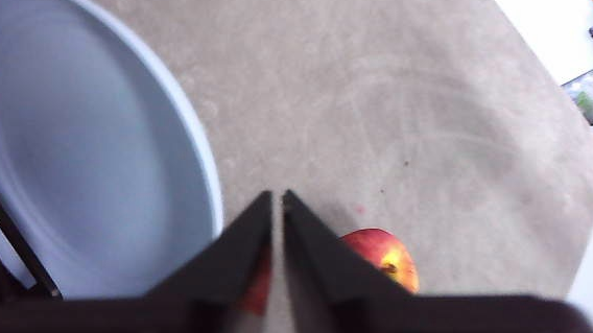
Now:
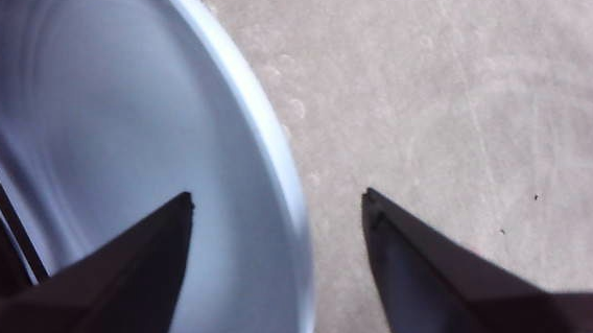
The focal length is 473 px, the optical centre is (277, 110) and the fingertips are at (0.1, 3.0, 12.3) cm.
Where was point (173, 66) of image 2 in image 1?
[115, 75]
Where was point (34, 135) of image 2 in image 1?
out of view
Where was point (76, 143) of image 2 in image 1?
[36, 142]
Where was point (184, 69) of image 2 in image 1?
[123, 77]
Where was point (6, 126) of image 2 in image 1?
out of view
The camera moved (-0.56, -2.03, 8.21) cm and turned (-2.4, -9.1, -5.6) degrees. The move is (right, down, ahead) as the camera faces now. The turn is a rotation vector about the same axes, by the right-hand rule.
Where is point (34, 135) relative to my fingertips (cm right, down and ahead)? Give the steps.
In image 1: out of view, so can't triangulate
Depth by eye ≈ 22.2 cm
Right of the camera = (x − centre x) × depth ÷ focal length = (34 − 277) × 22.2 ÷ 473 = -11.4 cm
Down from the camera = (y − centre y) × depth ÷ focal length = (135 − 110) × 22.2 ÷ 473 = 1.2 cm
Offset = (right, down, depth) − fingertips = (-11.4, 1.2, 22.2) − (0.1, 3.0, 12.3) = (-11.5, -1.8, 9.9) cm
Between the fingers? no
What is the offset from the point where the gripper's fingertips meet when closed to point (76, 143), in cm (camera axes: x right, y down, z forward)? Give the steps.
In image 1: (36, 142)
Lens distortion: small
With the camera's turn undone = (36, 142) rotated by (2.4, 9.1, 5.6) degrees = (123, 102)
Disparity in x = 123 − 76 = 47 px
Pixels from centre = 123 − 277 = -154 px
Depth = (focal length × move right − pixels from centre × move ahead) ÷ disparity = (473 × (-0.56) − (-154) × 8.21) ÷ 47 = (-264.88 − (-1264.34)) ÷ 47 = 999.46 ÷ 47 = 21.3 cm
Right of the camera = (x − centre x) × depth ÷ focal length = (76 − 277) × 21.3 ÷ 473 = -9.1 cm
Down from the camera = (y − centre y) × depth ÷ focal length = (143 − 110) × 21.3 ÷ 473 = 1.5 cm
Offset = (right, down, depth) − fingertips = (-9.1, 1.5, 21.3) − (0.1, 3.0, 12.3) = (-9.2, -1.5, 9.0) cm
Between the fingers? no
